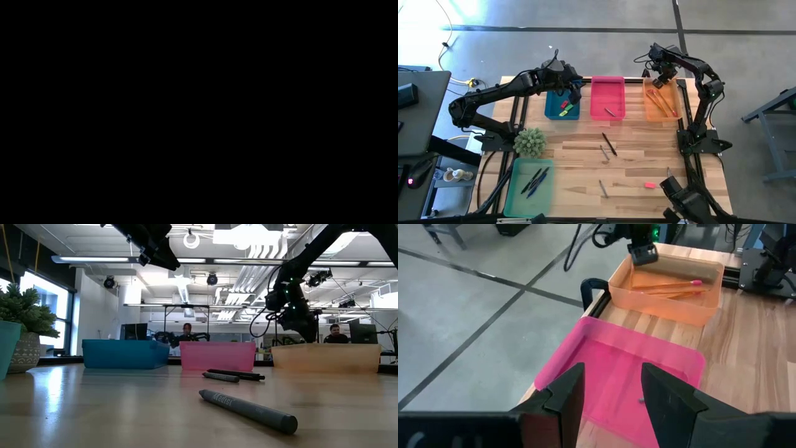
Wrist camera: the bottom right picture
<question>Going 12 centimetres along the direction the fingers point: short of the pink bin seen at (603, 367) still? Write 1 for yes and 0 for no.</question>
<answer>1</answer>
